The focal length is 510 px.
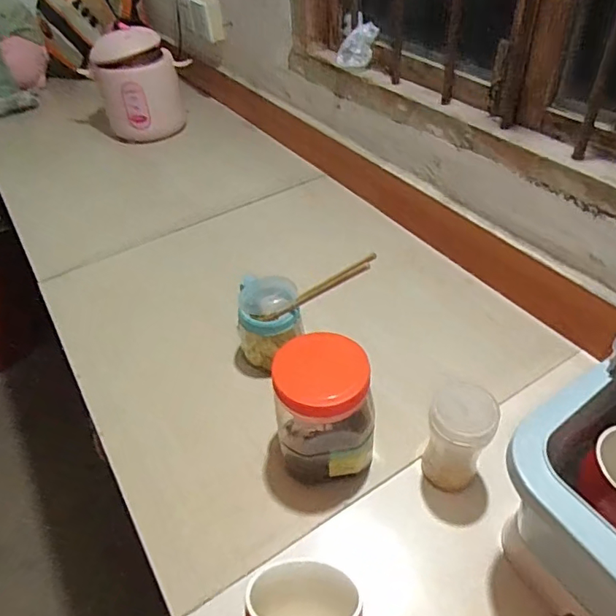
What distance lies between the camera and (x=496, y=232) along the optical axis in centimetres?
74.0

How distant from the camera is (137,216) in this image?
4.001ft

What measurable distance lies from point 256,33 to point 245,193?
0.500m

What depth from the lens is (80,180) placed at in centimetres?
126.6

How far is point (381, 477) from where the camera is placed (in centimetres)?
56.4

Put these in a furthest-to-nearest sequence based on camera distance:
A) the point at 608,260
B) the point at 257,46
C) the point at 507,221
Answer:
1. the point at 257,46
2. the point at 507,221
3. the point at 608,260

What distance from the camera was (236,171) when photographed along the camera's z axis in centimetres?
151.3

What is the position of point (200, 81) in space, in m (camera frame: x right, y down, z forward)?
(-0.295, -0.621, 1.410)

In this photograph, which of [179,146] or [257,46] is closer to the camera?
[257,46]

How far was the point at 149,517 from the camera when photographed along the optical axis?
55.5cm

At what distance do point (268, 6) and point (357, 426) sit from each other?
2.942 feet

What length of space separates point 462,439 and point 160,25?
5.433 ft

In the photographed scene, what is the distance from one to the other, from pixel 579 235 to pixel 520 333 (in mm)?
145

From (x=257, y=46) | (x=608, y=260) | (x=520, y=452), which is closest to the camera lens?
(x=520, y=452)

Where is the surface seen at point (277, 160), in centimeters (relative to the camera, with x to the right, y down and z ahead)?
(-9.4, -45.4, 158.9)

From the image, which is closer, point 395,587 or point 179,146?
point 395,587

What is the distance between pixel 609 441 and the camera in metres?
0.459

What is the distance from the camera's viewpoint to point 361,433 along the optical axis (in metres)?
0.524

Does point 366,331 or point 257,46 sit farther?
point 257,46

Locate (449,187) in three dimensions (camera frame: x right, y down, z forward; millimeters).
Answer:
(221, -188, 802)

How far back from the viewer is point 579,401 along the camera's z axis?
43.2 cm

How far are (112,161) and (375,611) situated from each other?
47.37 inches

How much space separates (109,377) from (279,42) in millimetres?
768
